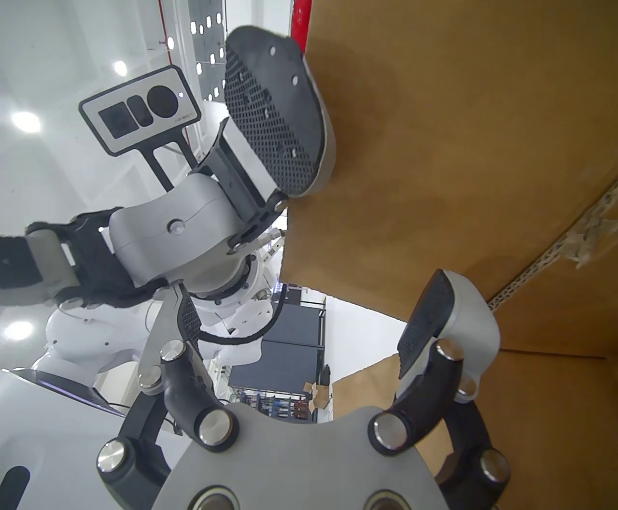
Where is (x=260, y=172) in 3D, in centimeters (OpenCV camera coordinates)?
(-2.1, -3.9, 11.1)

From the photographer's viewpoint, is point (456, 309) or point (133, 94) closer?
point (456, 309)

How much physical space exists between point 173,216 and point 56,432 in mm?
328

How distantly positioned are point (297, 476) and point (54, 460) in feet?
1.148

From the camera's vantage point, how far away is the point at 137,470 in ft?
0.213

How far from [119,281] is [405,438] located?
5.25 inches

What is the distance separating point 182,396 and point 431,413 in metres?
0.070

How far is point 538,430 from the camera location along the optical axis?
0.122m

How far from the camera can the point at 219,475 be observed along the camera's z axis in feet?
0.197

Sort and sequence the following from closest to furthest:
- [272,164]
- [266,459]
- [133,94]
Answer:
1. [266,459]
2. [272,164]
3. [133,94]

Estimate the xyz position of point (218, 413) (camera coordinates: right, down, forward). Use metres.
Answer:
(-0.023, 0.043, 0.065)

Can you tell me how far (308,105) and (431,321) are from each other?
89 millimetres

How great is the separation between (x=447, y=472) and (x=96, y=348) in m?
0.476

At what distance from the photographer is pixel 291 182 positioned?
0.327ft

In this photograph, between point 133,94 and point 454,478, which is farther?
point 133,94

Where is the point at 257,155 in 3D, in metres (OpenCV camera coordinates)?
(-0.021, -0.045, 0.105)

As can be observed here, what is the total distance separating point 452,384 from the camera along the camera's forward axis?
66mm

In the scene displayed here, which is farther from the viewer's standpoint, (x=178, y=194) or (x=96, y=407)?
(x=96, y=407)

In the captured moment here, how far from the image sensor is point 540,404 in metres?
0.130

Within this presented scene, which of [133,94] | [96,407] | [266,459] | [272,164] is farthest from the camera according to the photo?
[96,407]

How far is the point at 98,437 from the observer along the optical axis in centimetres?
27.0

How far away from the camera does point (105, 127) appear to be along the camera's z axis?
0.471 feet

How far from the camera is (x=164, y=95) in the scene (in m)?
0.152
